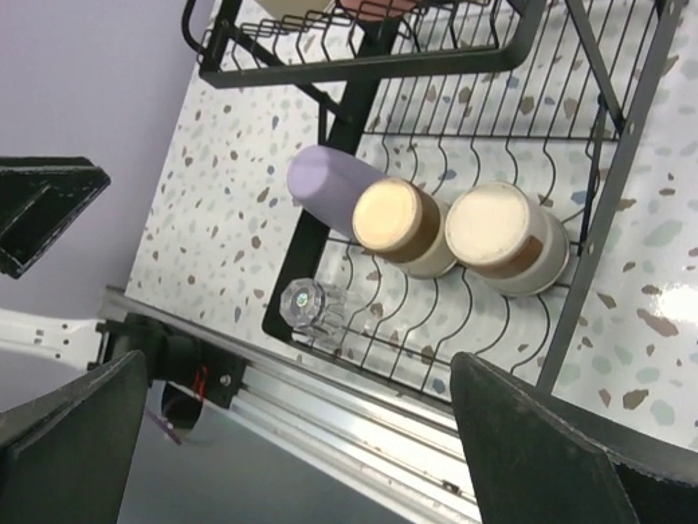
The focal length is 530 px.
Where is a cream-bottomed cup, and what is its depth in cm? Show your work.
Pixel: (400, 223)
Edges: (388, 261), (429, 196)
Size in the image = √((429 − 388)² + (261 − 196)²) = 77 px
Physical size ≈ 6.4 cm
Distance = focal length × physical size / size in the image = 530 × 6.4 / 77 = 44.1 cm
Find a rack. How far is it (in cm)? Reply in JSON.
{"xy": [469, 112], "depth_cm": 54.2}
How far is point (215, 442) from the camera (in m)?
0.674
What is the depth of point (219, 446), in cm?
66.7
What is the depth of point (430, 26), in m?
0.593
